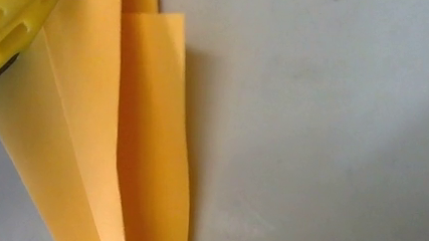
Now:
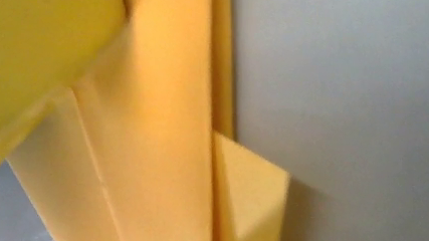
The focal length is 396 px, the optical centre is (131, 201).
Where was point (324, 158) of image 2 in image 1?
[219, 22]
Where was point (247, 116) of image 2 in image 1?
[167, 5]
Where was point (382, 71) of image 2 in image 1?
out of view
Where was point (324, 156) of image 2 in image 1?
[219, 20]
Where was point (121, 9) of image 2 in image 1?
out of view
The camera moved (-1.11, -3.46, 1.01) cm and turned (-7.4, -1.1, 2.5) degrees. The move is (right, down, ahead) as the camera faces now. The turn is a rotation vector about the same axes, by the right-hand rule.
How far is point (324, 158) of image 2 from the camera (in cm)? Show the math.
In image 1: (219, 22)
Lens distortion: small
Corrected for the turn = (219, 22) rotated by (7.4, 1.1, -2.5) degrees = (224, -49)
Disparity in y = -49 - 158 = -207 px
Pixels from centre = -49 - 201 = -250 px
Depth = (focal length × move down - pixels from centre × move ahead) / disparity = (396 × (-3.46) - (-250) × 1.01) / (-207) = (-1370.16 - (-252.5)) / (-207) = -1117.66 / (-207) = 5.4 cm
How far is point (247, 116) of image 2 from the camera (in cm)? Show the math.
In image 1: (167, 5)
Lens distortion: small
Corrected for the turn = (167, 5) rotated by (7.4, 1.1, -2.5) degrees = (167, -66)
Disparity in y = -66 - 116 = -182 px
Pixels from centre = -66 - 201 = -267 px
Depth = (focal length × move down - pixels from centre × move ahead) / disparity = (396 × (-3.46) - (-267) × 1.01) / (-182) = (-1370.16 - (-269.67)) / (-182) = -1100.49 / (-182) = 6.0 cm
